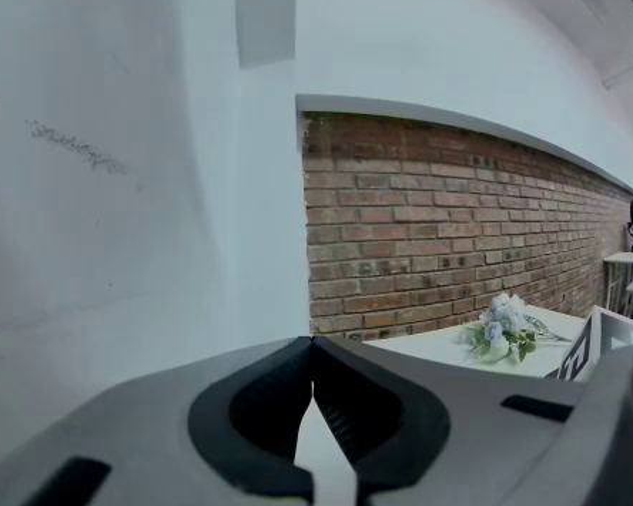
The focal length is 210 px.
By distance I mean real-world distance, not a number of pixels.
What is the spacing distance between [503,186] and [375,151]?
2.158 ft

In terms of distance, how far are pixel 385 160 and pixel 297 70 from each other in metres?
0.419

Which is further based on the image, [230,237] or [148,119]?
[230,237]

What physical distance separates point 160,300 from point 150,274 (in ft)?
0.098

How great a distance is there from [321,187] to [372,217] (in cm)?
20.0

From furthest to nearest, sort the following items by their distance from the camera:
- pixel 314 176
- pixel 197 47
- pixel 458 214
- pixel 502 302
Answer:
pixel 458 214
pixel 314 176
pixel 502 302
pixel 197 47

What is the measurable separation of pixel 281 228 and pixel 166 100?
1.081 ft

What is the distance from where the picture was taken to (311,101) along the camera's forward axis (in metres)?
0.545

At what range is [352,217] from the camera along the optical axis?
0.694m

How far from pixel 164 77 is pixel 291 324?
1.600 ft

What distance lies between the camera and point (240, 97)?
1.427ft

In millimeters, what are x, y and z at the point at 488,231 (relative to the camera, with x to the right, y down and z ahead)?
(723, -74, 765)

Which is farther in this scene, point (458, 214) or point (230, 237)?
point (458, 214)

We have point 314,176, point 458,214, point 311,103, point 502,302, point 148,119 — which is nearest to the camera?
point 148,119

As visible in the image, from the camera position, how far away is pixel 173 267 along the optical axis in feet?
0.689

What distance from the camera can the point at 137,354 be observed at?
13.8 cm

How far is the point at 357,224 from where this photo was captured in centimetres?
69.7

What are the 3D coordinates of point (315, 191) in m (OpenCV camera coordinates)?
(-0.002, -0.200, 0.677)

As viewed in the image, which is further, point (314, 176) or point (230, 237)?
point (314, 176)

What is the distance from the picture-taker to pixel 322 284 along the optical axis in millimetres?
691

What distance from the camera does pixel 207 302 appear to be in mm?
302

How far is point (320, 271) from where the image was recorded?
2.258ft

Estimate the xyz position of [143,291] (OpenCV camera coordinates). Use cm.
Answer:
(-15.0, 3.7, 15.5)
